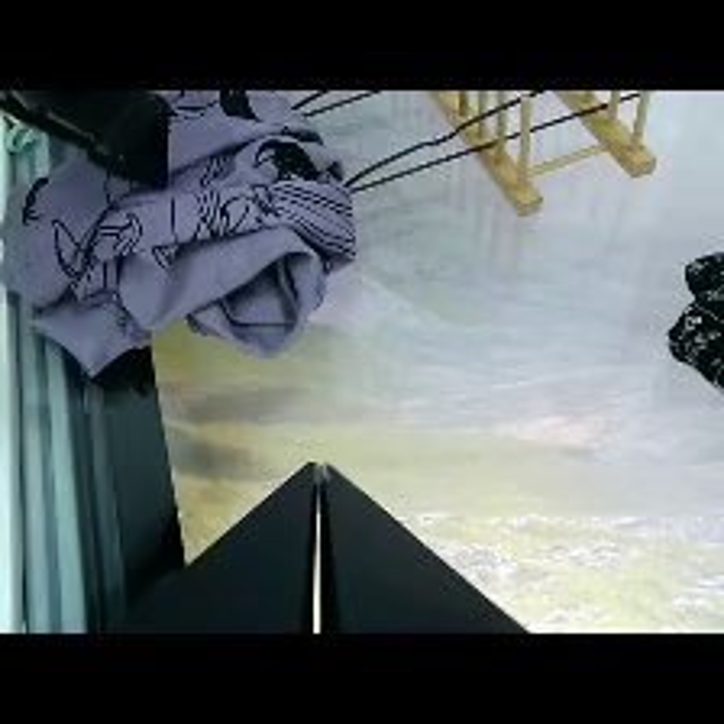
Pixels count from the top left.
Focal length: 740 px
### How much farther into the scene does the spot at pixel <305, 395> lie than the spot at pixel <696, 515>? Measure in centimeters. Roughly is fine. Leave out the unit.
11

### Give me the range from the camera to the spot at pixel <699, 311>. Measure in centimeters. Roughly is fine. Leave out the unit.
52

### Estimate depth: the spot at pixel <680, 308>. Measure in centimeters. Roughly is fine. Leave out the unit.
54

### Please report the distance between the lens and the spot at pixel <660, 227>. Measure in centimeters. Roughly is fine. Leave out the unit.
59

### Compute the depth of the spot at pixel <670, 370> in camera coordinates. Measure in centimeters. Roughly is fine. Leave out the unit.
51

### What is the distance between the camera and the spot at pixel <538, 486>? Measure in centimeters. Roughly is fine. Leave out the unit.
47

